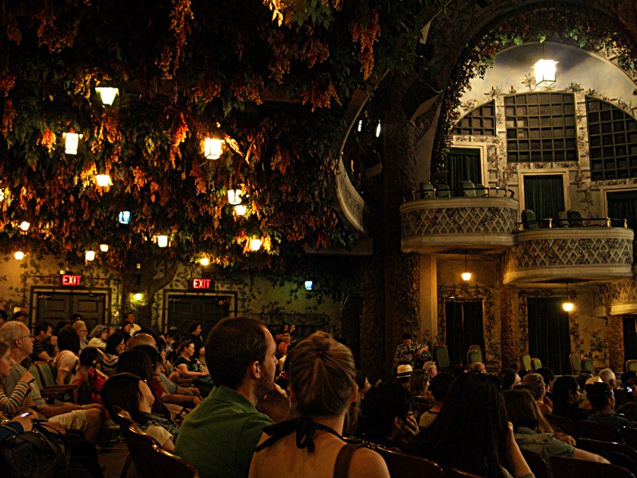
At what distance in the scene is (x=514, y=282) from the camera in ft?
58.9

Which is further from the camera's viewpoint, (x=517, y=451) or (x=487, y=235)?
(x=487, y=235)

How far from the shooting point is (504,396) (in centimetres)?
408

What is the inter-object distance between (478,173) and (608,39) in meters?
5.04

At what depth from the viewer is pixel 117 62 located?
6.80m

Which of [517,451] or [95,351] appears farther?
[95,351]

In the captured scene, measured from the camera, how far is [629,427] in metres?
5.65

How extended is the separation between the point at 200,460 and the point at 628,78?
70.9 ft

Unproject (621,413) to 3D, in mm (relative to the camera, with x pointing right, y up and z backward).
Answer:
(3024, -1745, -7175)

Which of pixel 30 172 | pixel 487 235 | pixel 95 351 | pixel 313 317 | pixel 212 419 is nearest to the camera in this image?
pixel 212 419

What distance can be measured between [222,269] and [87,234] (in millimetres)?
4792

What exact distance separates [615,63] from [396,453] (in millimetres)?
20956

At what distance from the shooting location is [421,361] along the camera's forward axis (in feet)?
48.2

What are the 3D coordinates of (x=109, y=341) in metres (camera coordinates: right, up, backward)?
(-2.41, -1.18, -8.14)

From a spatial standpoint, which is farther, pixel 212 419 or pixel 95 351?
pixel 95 351

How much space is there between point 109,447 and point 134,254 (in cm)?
1245

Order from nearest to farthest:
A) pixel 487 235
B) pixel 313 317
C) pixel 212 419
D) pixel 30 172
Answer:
pixel 212 419
pixel 30 172
pixel 487 235
pixel 313 317

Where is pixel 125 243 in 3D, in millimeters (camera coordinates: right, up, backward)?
(-4822, -105, -17625)

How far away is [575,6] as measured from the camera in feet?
61.2

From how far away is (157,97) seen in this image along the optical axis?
8885 millimetres

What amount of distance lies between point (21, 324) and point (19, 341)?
227mm

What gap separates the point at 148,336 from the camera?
7056 mm

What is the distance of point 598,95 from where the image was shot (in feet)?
70.9
